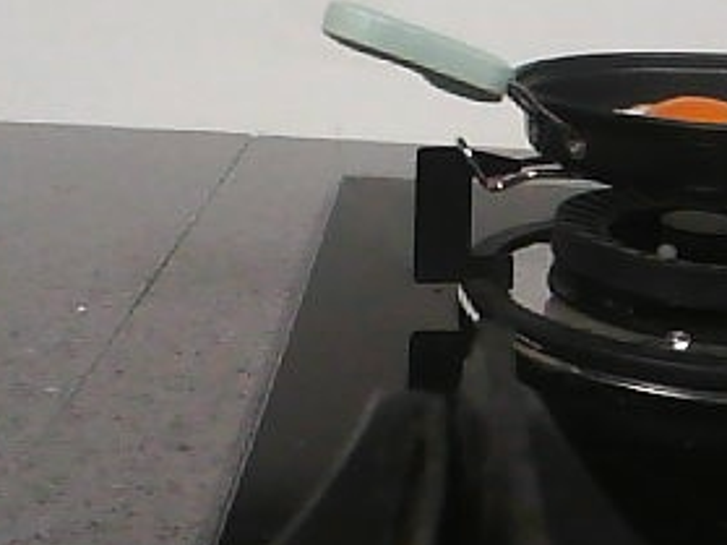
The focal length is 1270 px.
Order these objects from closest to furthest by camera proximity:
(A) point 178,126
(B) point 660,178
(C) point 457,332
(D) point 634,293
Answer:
(B) point 660,178
(D) point 634,293
(C) point 457,332
(A) point 178,126

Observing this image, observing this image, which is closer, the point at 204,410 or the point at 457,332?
the point at 204,410

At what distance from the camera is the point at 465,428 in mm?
120

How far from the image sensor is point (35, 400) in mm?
404

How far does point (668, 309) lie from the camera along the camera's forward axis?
16.67 inches

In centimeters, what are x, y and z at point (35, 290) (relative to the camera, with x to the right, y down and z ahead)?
(-12.2, 0.6, 49.3)

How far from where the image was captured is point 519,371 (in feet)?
1.387

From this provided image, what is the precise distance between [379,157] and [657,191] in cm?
31.9

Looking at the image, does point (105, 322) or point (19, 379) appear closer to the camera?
point (19, 379)

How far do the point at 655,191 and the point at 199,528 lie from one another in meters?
0.173

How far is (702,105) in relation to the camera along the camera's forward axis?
0.448 metres

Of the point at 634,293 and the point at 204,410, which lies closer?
the point at 204,410

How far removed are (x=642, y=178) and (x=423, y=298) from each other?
0.399ft

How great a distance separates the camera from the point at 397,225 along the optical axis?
0.580m

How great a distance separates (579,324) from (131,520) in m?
0.172

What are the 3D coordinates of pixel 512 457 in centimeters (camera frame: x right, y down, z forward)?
(1.2, 1.5, 10.7)

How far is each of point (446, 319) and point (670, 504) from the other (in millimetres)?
147

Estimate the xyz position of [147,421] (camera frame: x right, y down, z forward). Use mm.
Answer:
(-64, 44, 390)

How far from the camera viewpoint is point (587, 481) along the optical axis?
0.336 ft

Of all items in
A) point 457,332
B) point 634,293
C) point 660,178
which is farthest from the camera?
point 457,332

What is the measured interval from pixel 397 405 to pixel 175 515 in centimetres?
23.1

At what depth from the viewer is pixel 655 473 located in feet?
1.182

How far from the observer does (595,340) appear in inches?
16.41
